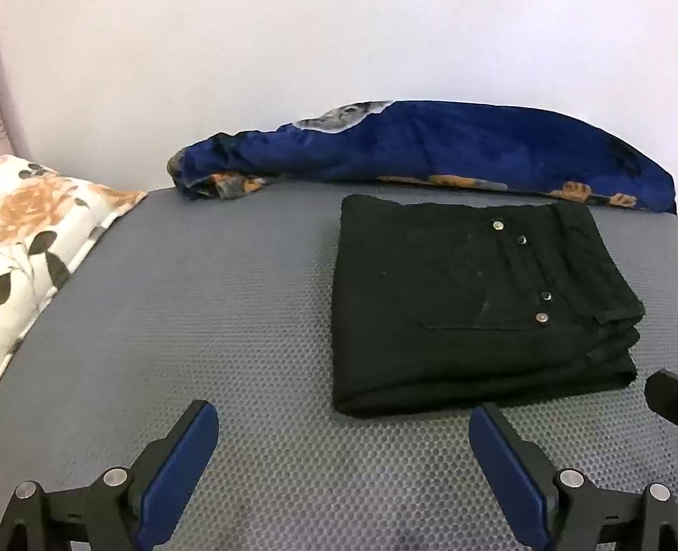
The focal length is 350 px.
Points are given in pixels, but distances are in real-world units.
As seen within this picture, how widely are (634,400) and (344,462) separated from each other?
245 mm

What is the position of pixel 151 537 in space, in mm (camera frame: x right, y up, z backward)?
(-43, -58, -54)

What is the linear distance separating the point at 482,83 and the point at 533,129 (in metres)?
0.116

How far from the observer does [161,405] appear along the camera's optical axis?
0.243m

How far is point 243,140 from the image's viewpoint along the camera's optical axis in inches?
18.35

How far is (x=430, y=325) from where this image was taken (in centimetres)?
24.9

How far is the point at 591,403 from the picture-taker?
210 millimetres

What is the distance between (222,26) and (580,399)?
2.147 ft

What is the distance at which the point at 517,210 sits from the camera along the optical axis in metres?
0.318

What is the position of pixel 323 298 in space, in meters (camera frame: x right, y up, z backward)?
(-0.014, -0.021, -0.321)

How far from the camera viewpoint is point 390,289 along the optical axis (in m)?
0.278

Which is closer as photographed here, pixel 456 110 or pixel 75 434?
pixel 75 434

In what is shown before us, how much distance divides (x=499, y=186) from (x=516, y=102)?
164mm

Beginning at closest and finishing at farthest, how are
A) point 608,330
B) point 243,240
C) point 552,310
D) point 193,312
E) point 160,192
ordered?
point 608,330 → point 552,310 → point 193,312 → point 243,240 → point 160,192

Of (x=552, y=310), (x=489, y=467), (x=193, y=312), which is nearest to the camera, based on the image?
(x=489, y=467)

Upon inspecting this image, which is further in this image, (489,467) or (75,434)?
(75,434)

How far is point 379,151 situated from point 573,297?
0.286 m

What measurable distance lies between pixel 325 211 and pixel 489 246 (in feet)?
0.692

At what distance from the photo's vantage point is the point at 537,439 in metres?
0.197

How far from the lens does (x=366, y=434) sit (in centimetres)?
21.9

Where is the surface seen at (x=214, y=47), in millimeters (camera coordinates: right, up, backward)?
(-198, 372, -457)

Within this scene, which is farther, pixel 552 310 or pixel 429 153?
pixel 429 153

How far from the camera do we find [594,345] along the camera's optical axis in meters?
0.212
